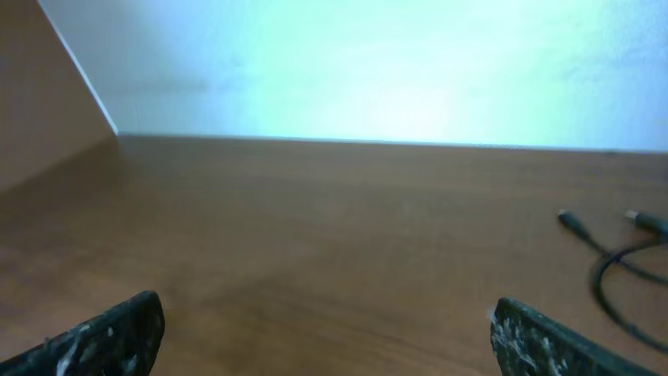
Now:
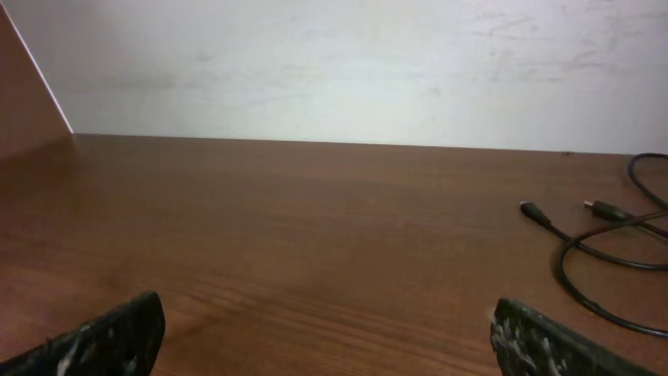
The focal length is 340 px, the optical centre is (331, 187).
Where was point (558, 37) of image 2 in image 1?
[606, 34]
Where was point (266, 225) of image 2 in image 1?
[308, 233]
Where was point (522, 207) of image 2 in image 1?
[561, 216]
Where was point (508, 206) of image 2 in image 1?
[546, 214]
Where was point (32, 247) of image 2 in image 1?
[101, 253]
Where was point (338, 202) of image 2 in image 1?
[375, 209]
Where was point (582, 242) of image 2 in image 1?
[625, 257]
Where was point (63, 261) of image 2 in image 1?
[129, 269]
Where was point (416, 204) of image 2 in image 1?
[453, 212]
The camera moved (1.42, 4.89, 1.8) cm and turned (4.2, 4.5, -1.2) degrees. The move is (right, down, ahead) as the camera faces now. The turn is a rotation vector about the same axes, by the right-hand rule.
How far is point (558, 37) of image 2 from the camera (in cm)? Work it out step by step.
Same point in image 1: (606, 34)
Lens distortion: small
Without the rotation = (606, 34) rotated by (-4.2, -4.5, 1.2) degrees = (560, 76)
Shift in y = 76 − 37 = 39 px
Pixels from centre = 76 − 187 = -111 px
Depth = (focal length × move down − pixels from centre × move ahead) ÷ shift = (340 × 4.89 − (-111) × 1.8) ÷ 39 = (1662.6 − (-199.8)) ÷ 39 = 1862.4 ÷ 39 = 47.8 cm
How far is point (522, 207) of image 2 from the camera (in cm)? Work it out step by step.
Same point in image 1: (561, 216)
Lens distortion: small
Without the rotation = (561, 216) rotated by (-4.2, -4.5, 1.2) degrees = (525, 244)
Shift in y = 244 − 207 = 37 px
Pixels from centre = 244 − 187 = 57 px
Depth = (focal length × move down − pixels from centre × move ahead) ÷ shift = (340 × 4.89 − 57 × 1.8) ÷ 37 = (1662.6 − 102.6) ÷ 37 = 1560 ÷ 37 = 42.2 cm
